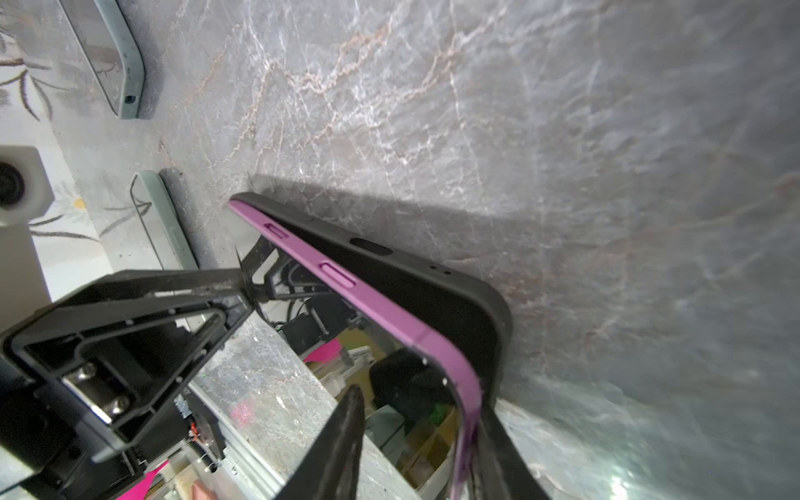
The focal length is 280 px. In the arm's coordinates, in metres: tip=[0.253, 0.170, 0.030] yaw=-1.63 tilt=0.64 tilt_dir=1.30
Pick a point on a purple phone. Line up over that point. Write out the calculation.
Purple phone: at (362, 342)
Where the gripper would land: (439, 361)
Error right in the picture ≈ -0.025 m
Error up in the picture ≈ 0.007 m
Picture right, in the arm's axes = (cos(yaw), sin(yaw)) = (cos(-1.63), sin(-1.63)) = (-0.059, -0.998)
Picture up, in the arm's axes = (-sin(yaw), cos(yaw)) = (0.998, -0.059)
Move = error right × picture right + error up × picture up = -0.025 × (-0.059, -0.998) + 0.007 × (0.998, -0.059) = (0.008, 0.025) m
New position = tip + move = (0.253, 0.170) + (0.008, 0.025) = (0.261, 0.195) m
Distance to move = √(0.008² + 0.025²) = 0.026 m
Lined up to begin with (within 0.02 m)? 0.026 ≥ 0.02, so no
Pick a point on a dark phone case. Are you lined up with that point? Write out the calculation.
Dark phone case: at (481, 320)
Where the gripper would land: (439, 361)
Error right in the picture ≈ 0.018 m
Error up in the picture ≈ 0.030 m
Picture right, in the arm's axes = (cos(yaw), sin(yaw)) = (cos(-1.63), sin(-1.63)) = (-0.059, -0.998)
Picture up, in the arm's axes = (-sin(yaw), cos(yaw)) = (0.998, -0.059)
Move = error right × picture right + error up × picture up = 0.018 × (-0.059, -0.998) + 0.030 × (0.998, -0.059) = (0.029, -0.020) m
New position = tip + move = (0.253, 0.170) + (0.029, -0.020) = (0.282, 0.150) m
Distance to move = √(0.029² + (-0.020)²) = 0.035 m
Lined up (within 0.02 m)? 0.035 ≥ 0.02, so no
